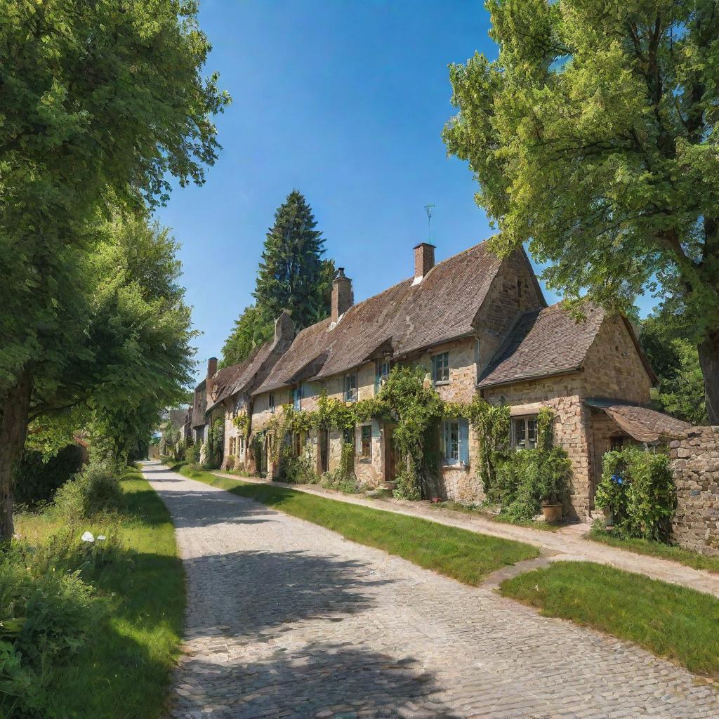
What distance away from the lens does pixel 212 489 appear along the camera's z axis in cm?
2703

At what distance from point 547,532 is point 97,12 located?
1358 cm

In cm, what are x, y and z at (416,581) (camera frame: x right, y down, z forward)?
(98, 380, 891)

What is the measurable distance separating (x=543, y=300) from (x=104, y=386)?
16.5m

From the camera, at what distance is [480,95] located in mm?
14664

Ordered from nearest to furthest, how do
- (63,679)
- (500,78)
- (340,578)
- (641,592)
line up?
(63,679) → (641,592) → (340,578) → (500,78)

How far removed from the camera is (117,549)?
375 inches

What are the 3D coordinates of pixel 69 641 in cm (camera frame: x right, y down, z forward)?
(-265, 258, 477)

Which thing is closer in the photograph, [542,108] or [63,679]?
[63,679]

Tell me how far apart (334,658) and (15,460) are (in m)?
7.22

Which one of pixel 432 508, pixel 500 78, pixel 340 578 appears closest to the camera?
pixel 340 578

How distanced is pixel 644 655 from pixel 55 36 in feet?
33.6

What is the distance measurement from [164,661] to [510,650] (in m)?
3.72

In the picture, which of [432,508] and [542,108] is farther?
[432,508]

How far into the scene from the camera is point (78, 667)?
4.73 meters

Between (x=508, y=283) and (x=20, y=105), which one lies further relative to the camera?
(x=508, y=283)

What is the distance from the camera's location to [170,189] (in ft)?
27.9

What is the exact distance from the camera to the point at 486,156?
587 inches

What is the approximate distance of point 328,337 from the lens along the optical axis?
30562mm

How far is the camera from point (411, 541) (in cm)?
1155

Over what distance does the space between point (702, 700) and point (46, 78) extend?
10.1 meters

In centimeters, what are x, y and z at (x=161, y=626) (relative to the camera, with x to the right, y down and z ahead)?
(-240, 323, 630)

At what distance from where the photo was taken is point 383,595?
8070 millimetres
